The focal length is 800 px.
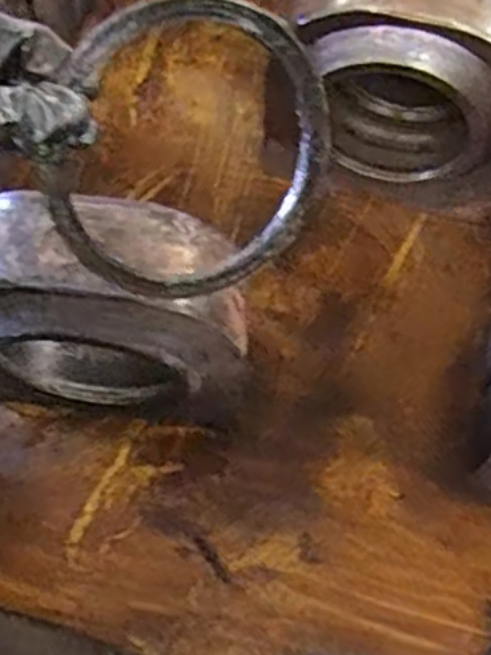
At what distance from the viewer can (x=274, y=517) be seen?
858mm

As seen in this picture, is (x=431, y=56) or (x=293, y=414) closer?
(x=431, y=56)

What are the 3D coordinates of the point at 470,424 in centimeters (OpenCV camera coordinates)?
(24.7, 10.6, 89.2)

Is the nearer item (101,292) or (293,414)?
(101,292)

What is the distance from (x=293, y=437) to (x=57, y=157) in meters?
0.507

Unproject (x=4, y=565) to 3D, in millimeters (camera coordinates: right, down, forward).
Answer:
(-253, 249, 829)

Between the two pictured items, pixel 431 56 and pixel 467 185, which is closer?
pixel 431 56

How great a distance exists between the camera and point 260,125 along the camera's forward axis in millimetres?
1053

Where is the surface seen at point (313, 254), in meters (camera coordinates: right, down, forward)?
(0.084, -0.090, 0.994)

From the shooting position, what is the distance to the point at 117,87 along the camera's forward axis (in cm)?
111.3

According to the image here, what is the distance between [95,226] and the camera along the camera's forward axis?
0.648 m

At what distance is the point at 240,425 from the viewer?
2.951ft

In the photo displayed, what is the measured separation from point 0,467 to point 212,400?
0.245 m

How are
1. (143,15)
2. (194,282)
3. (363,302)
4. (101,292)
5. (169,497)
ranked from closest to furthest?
(143,15), (194,282), (101,292), (169,497), (363,302)

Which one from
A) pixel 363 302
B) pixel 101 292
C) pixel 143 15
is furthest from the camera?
pixel 363 302

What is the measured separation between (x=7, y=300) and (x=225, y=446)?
0.337 metres

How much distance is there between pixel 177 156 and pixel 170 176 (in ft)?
0.112

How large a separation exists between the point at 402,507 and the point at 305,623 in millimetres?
159

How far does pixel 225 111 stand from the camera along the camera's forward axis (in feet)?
3.618

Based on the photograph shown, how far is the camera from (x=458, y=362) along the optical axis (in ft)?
3.047

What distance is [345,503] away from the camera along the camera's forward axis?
862 millimetres

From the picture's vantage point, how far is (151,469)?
87.7cm
